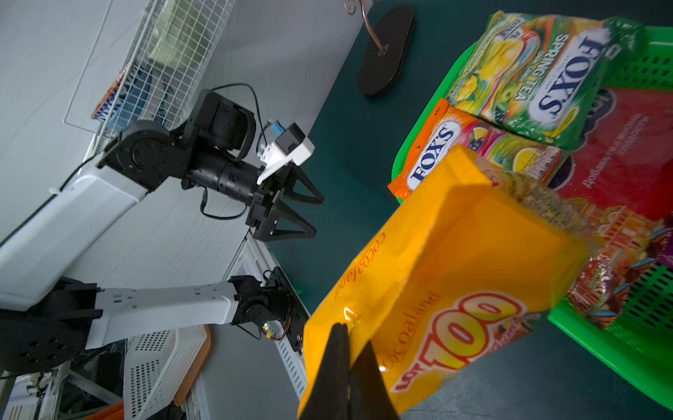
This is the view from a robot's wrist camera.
(1) What depth would a depth sensor at the camera report for pixel 99,43?
Solution: 0.424 m
(2) Work out how far pixel 608,89 is from the camera's viewpoint.
Solution: 0.241 m
(3) Along the viewing direction, how far away is pixel 325,369?
Solution: 0.071 m
(4) Checking: how far is pixel 228,296 from my camera right now?
Solution: 0.424 m
(5) Need depth of pixel 602,354 from the camera.
Solution: 0.204 m
(6) What's the z-distance of pixel 500,135 from the camera?
Solution: 0.266 m
(7) Say how far pixel 325,369 is from pixel 533,353.
Solution: 0.348 m
(8) Report the depth value at pixel 533,353.
Solution: 0.290 m
